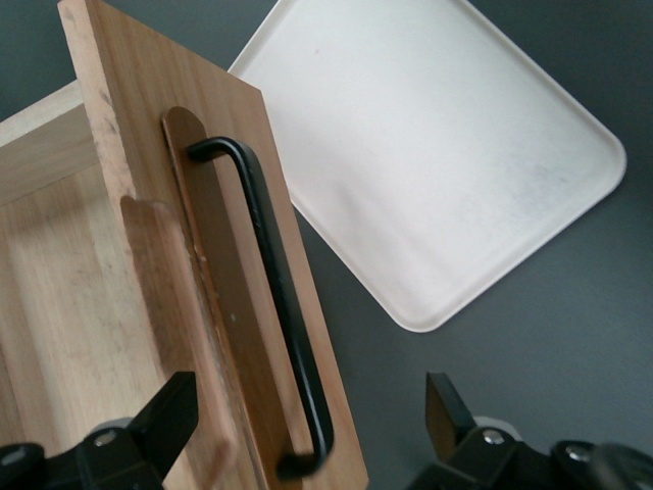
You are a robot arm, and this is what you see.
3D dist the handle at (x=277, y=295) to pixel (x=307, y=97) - 327 mm.
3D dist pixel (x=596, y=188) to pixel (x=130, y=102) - 381 mm.
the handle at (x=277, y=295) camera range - 185 mm.
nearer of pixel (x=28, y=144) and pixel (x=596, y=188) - Pixel (x=28, y=144).
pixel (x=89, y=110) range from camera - 171 mm.
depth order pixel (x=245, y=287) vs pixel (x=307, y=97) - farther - Pixel (x=307, y=97).
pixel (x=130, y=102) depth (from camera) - 177 mm.
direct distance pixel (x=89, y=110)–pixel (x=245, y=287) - 109 mm.
